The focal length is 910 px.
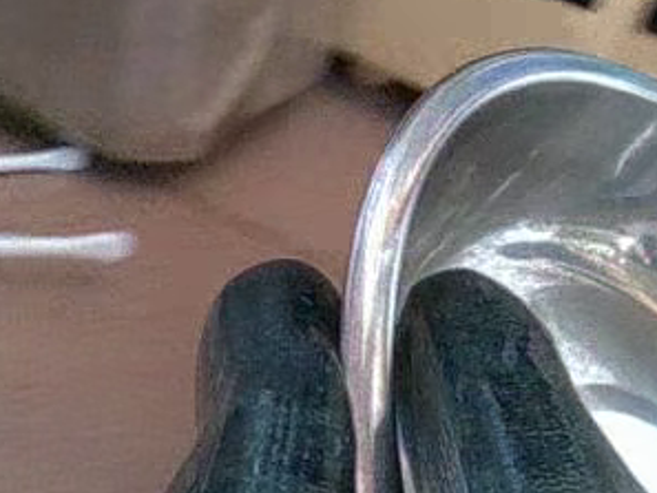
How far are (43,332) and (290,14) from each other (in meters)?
0.116

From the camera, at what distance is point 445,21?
0.301 m

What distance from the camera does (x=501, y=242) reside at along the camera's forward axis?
6.09 inches

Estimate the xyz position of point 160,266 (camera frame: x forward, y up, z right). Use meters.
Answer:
(0.232, -0.006, -0.044)

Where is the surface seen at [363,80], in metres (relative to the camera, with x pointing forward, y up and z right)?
(0.334, 0.061, 0.013)

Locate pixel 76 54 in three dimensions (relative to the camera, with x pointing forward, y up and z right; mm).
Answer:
(226, 49, -64)

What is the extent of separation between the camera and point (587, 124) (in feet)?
0.493

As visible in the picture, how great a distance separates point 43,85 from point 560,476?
20.2 centimetres

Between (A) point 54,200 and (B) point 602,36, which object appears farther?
(B) point 602,36

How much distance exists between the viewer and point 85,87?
0.229 meters

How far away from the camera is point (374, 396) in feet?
0.258

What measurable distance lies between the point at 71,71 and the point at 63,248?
4.7 cm

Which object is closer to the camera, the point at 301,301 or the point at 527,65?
the point at 301,301

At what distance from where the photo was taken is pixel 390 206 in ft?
0.316

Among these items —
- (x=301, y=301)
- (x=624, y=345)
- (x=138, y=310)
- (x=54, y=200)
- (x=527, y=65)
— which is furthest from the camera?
(x=54, y=200)

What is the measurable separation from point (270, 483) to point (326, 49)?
0.833 ft

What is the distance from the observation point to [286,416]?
6.9cm

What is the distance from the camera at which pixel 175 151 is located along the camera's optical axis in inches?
9.71

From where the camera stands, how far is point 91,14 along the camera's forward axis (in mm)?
220

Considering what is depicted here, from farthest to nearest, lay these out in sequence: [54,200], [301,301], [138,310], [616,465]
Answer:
1. [54,200]
2. [138,310]
3. [301,301]
4. [616,465]

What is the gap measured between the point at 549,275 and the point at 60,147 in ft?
0.495

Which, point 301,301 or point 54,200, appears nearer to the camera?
point 301,301

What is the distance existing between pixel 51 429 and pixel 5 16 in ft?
0.368
